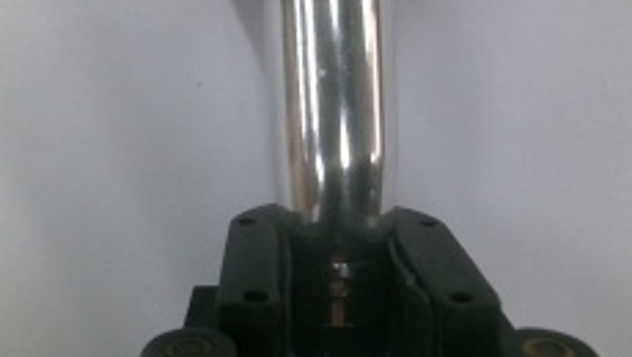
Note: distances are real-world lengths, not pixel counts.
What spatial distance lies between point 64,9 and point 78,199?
1.42 inches

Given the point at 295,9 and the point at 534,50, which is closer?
the point at 295,9

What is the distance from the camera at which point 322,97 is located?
7.8 cm

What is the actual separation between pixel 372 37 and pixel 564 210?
6.3 centimetres

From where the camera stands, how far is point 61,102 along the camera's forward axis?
0.370 feet

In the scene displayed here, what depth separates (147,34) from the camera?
0.113 m

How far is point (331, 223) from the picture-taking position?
7.9 cm

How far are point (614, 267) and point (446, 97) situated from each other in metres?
0.047

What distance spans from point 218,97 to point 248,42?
12mm

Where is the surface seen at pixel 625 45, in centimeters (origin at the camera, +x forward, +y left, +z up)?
(11.7, -5.8, 2.5)

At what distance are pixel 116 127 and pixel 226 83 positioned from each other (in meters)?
0.023

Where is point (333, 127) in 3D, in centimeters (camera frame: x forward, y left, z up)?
(7.8, -0.2, 0.6)

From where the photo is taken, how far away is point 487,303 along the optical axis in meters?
0.066

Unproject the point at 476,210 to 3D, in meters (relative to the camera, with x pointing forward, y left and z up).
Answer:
(0.118, -0.031, -0.006)

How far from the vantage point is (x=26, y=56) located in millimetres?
112

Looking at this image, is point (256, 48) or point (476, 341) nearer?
point (476, 341)

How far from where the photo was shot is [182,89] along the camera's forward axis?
0.373 feet

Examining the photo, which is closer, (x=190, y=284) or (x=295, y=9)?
(x=295, y=9)

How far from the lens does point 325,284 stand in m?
0.080

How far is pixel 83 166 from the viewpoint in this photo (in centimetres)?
11.4

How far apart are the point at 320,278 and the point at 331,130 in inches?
0.78
